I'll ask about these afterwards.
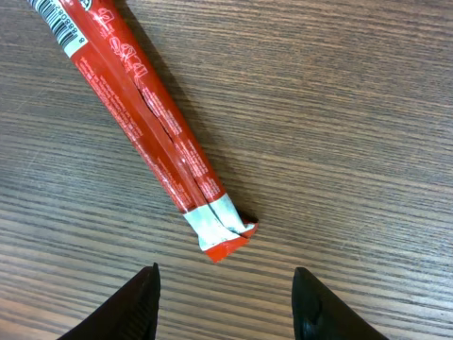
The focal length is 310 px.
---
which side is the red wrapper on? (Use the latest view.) left
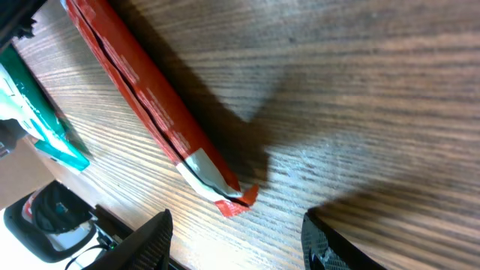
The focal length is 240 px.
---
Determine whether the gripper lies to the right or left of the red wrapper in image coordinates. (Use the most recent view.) right
